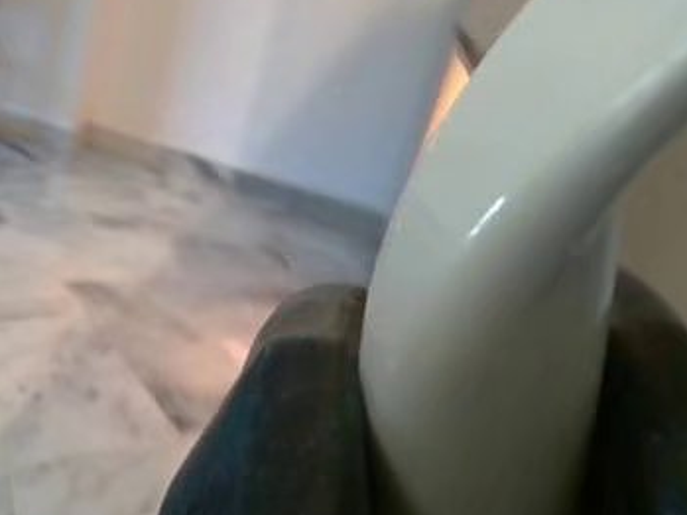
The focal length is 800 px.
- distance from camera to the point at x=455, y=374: 60 mm.
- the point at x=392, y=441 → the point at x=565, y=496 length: 16 mm.
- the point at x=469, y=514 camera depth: 65 mm.
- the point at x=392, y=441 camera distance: 65 mm.
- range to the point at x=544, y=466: 64 mm.
